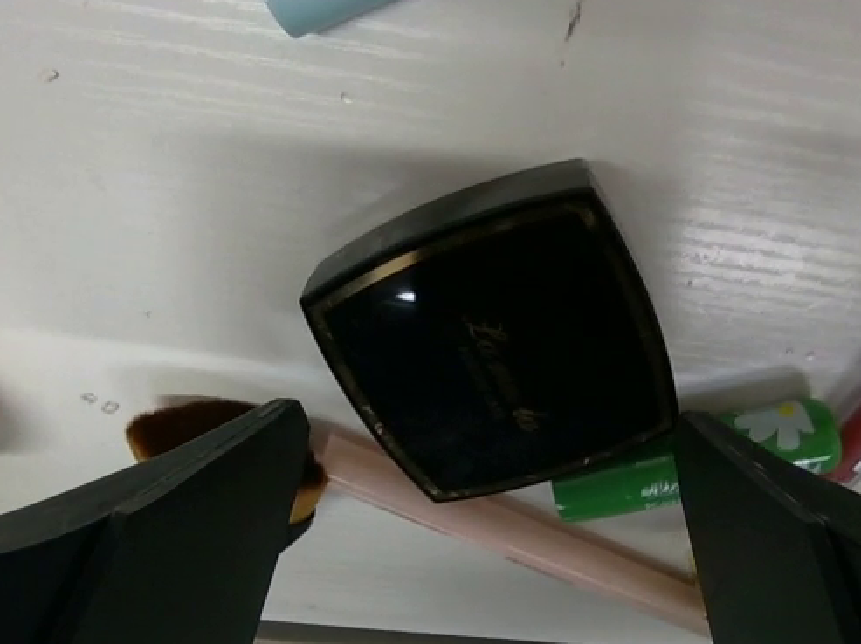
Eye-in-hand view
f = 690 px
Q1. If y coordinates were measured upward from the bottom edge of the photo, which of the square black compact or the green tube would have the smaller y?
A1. The green tube

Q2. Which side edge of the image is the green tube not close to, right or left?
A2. Left

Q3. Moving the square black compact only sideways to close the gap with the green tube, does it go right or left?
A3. Right

